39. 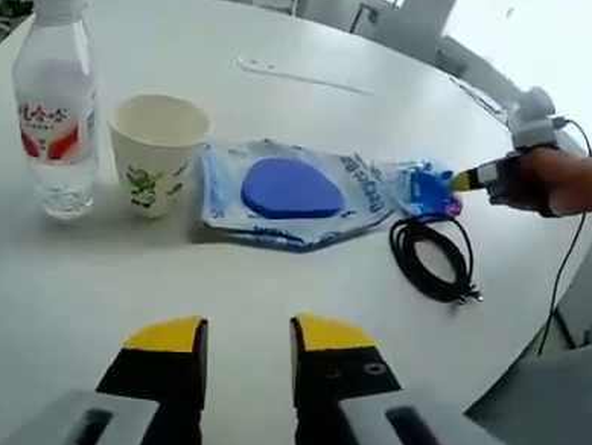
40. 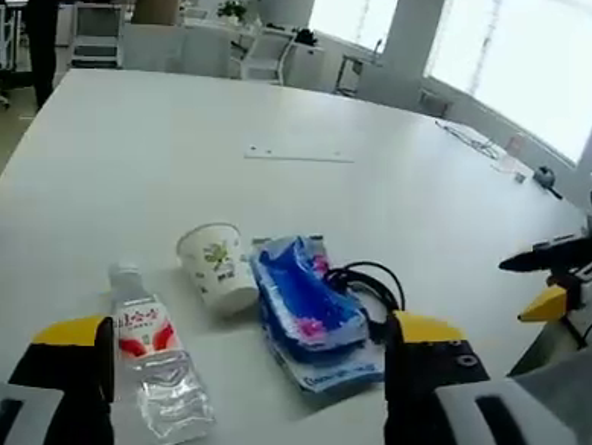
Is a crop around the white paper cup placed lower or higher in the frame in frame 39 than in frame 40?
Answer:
higher
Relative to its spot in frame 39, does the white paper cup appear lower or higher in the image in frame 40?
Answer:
lower
